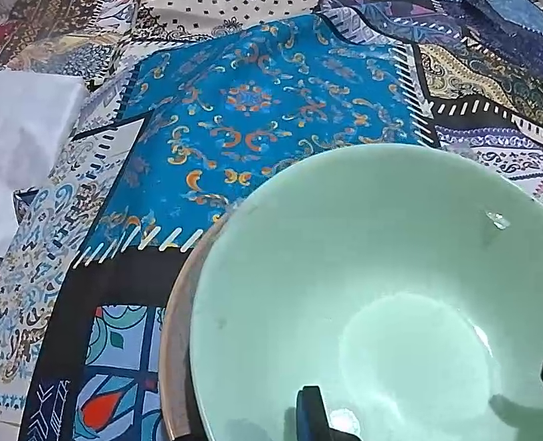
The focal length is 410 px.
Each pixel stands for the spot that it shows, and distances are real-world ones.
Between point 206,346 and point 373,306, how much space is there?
76mm

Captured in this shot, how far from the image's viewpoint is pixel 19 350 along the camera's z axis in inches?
7.27

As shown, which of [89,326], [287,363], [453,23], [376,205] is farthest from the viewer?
[453,23]

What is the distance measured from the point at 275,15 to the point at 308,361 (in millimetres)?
483

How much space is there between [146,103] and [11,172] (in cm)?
20.9

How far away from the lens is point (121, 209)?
21.3 cm

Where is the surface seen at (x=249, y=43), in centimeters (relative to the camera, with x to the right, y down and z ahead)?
(-1.5, -13.2, 28.6)

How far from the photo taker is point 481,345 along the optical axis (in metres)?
0.145

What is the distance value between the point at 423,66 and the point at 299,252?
0.918 feet

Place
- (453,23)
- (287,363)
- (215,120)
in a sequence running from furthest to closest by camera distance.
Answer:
(453,23)
(215,120)
(287,363)

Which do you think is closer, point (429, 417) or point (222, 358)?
point (222, 358)

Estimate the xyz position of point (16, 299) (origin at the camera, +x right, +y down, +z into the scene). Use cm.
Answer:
(-16.1, 4.3, 22.0)

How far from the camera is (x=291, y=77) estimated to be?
29.2 centimetres

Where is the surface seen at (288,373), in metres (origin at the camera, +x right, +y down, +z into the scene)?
(0.005, 0.048, 0.123)

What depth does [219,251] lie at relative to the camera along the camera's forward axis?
11.0 cm

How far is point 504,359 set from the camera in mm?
138

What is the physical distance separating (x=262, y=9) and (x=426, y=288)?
1.510 feet

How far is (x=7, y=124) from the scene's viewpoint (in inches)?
15.96

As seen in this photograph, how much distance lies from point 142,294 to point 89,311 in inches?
1.14

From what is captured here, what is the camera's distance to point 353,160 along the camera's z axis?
0.459ft

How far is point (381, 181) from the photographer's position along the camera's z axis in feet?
0.476

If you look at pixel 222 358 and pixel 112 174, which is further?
pixel 112 174

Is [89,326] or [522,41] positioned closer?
[89,326]
